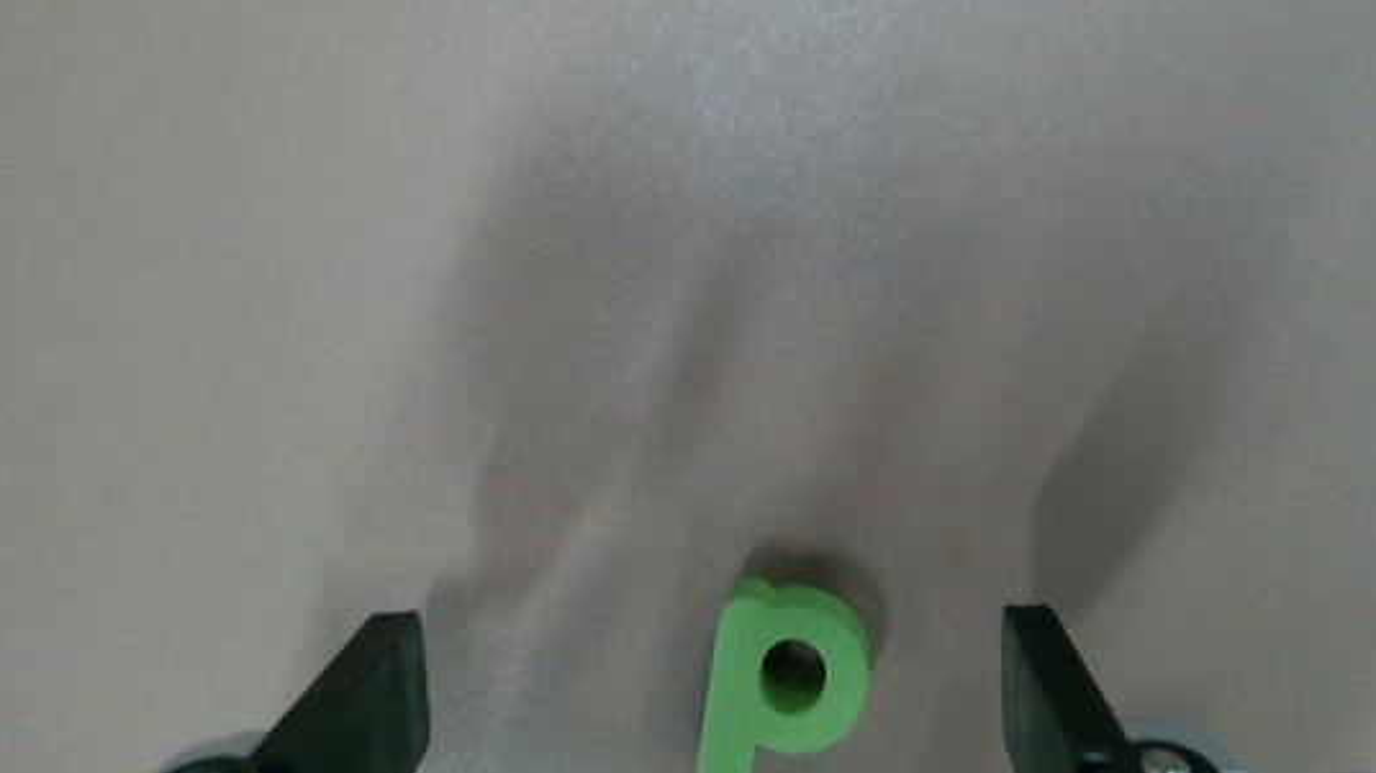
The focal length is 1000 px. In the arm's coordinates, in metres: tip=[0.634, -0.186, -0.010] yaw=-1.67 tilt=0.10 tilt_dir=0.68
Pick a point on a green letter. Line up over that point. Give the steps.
Green letter: pixel (756, 710)
Where the gripper would land: (715, 625)
Offset right in the image ≈ 0.007 m
Offset up in the image ≈ -0.008 m
Image right, in the arm's axes = (cos(yaw), sin(yaw)) = (cos(-1.67), sin(-1.67)) = (-0.099, -0.995)
Image up, in the arm's axes = (-sin(yaw), cos(yaw)) = (0.995, -0.099)
Move = offset right × image right + offset up × image up = 0.007 × (-0.099, -0.995) + (-0.008) × (0.995, -0.099) = (-0.009, -0.006) m
Target = tip + move = (0.634, -0.186) + (-0.009, -0.006) = (0.625, -0.192) m
Distance to move = √((-0.009)² + (-0.006)²) = 0.011 m
Lined up to begin with (within 0.02 m)? 0.011 < 0.02, so yes
